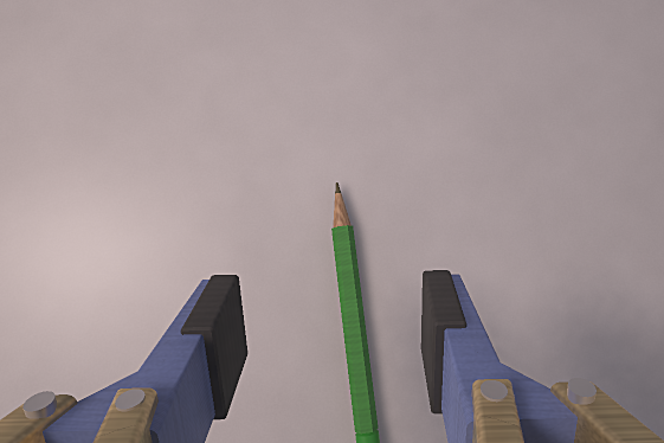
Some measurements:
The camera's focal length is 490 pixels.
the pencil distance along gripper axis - 2.5 inches.
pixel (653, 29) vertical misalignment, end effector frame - Up: 2.5 inches.
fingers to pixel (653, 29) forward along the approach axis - 6.1 inches.
